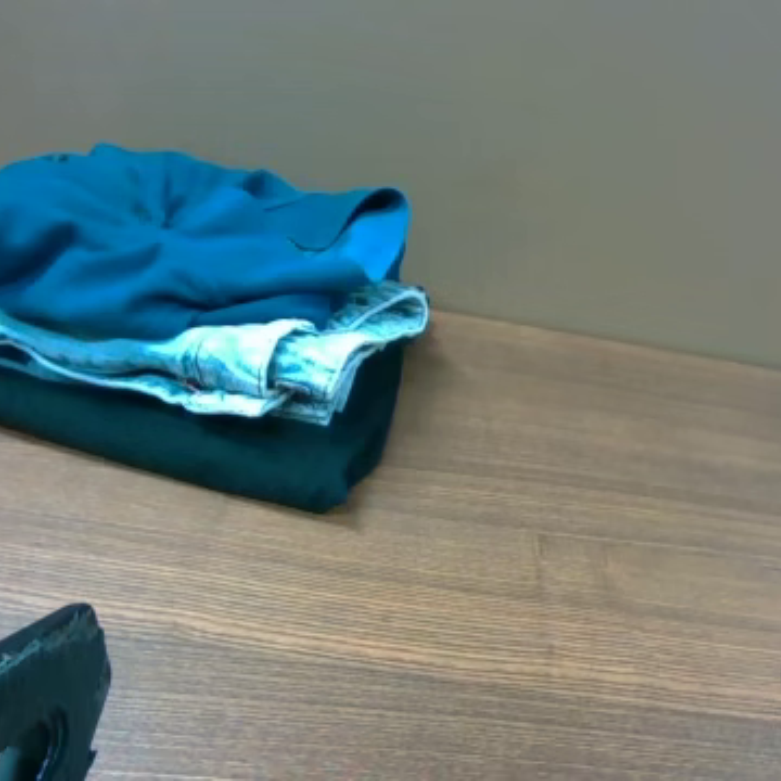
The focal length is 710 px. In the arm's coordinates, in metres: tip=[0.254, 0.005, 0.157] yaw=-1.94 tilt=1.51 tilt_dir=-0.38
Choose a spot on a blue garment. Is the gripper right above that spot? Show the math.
Blue garment: pixel (126, 239)
Where the gripper would land: below the picture
Error right in the picture ≈ -0.172 m
Error up in the picture ≈ 0.314 m
Picture right, in the arm's axes = (cos(yaw), sin(yaw)) = (cos(-1.94), sin(-1.94)) = (-0.361, -0.933)
Picture up, in the arm's axes = (-sin(yaw), cos(yaw)) = (0.933, -0.361)
Move = error right * picture right + error up * picture up = -0.172 * (-0.361, -0.933) + 0.314 * (0.933, -0.361) = (0.355, 0.047) m
Goal = tip + move = (0.254, 0.005) + (0.355, 0.047) = (0.609, 0.052) m
Distance to move = sqrt(0.355^2 + 0.047^2) = 0.358 m
Lined up (within 0.02 m)? 0.358 >= 0.02, so no
